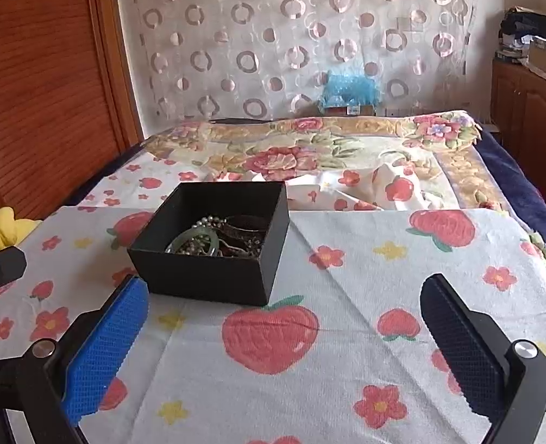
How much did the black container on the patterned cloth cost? Can't tell from the photo
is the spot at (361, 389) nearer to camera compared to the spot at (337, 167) yes
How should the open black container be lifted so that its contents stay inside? Keep it level and upright
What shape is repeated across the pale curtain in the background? Rings or circles
